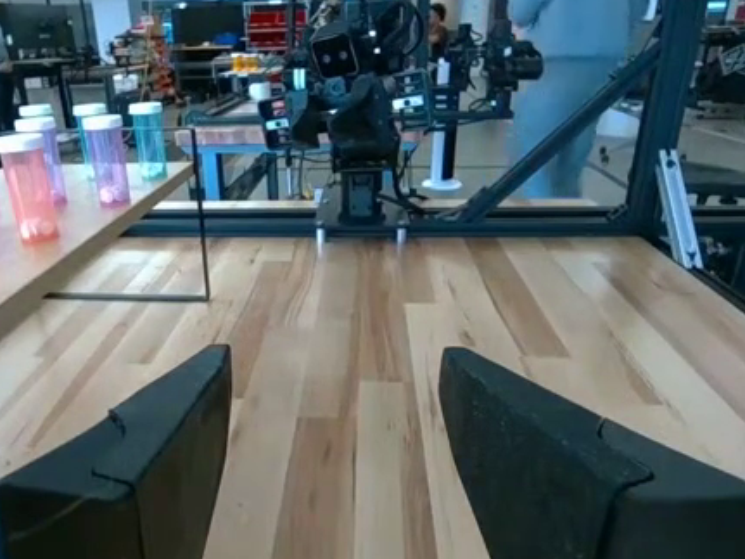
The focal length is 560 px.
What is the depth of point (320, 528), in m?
0.320
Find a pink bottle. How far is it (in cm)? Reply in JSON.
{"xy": [18, 147], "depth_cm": 32.4}
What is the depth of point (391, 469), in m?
0.360
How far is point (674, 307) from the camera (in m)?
0.543
